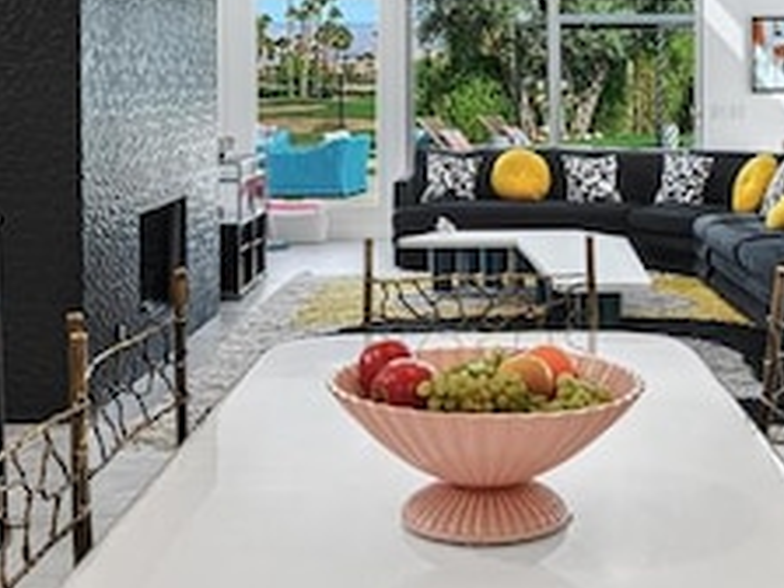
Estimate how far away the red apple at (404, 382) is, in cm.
169.9
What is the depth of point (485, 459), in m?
1.680
